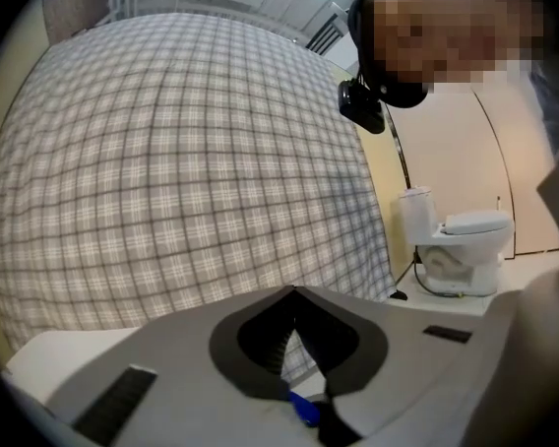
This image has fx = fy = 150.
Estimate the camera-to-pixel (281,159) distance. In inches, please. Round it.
15
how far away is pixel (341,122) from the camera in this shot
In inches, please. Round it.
20
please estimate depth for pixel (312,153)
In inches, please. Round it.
17
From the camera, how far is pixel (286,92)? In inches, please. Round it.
16
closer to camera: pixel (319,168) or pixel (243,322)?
pixel (243,322)
